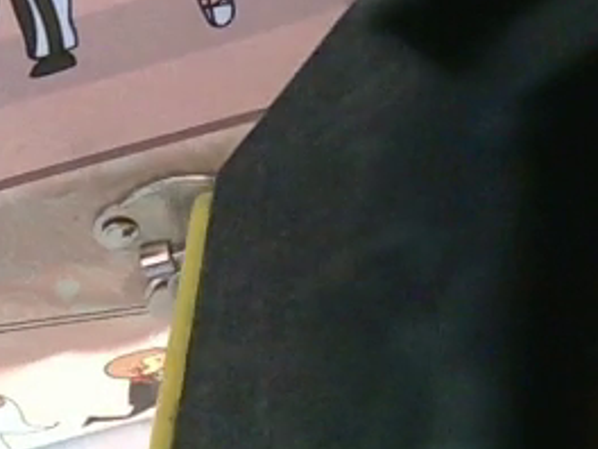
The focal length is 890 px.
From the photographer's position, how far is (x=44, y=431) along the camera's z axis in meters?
0.184

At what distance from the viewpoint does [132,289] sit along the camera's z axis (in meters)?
0.146

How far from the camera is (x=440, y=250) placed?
0.064 meters

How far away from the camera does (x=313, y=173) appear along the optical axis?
0.079 m

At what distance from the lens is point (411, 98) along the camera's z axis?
7.2cm

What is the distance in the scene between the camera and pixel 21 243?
137 mm

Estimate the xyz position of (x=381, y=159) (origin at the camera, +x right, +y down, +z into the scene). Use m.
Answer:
(0.007, -0.005, 0.073)

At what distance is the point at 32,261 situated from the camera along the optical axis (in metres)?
0.140

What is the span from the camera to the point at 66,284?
5.74 inches

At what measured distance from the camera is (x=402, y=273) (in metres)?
0.067

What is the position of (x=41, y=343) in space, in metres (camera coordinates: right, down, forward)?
(-0.046, 0.021, 0.159)
